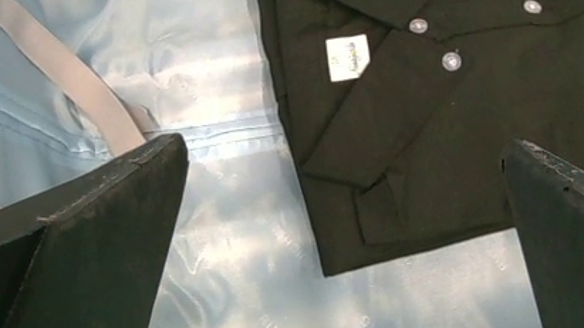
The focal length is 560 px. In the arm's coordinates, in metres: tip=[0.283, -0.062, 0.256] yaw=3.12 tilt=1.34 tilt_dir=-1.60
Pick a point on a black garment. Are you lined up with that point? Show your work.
Black garment: pixel (397, 148)
Spot straight below the gripper: (331, 273)
Gap right in the picture ≈ 0.038 m
Gap up in the picture ≈ 0.070 m
Picture right, in the arm's axes = (cos(yaw), sin(yaw)) = (cos(3.12), sin(3.12)) = (-1.000, 0.022)
Picture up, in the arm's axes = (-sin(yaw), cos(yaw)) = (-0.022, -1.000)
Move = gap right * picture right + gap up * picture up = 0.038 * (-1.000, 0.022) + 0.070 * (-0.022, -1.000) = (-0.040, -0.069) m
Goal = tip + move = (0.283, -0.062) + (-0.040, -0.069) = (0.243, -0.131) m
Distance to move = sqrt((-0.040)^2 + (-0.069)^2) = 0.080 m
Lined up (within 0.02 m)? 0.080 >= 0.02, so no
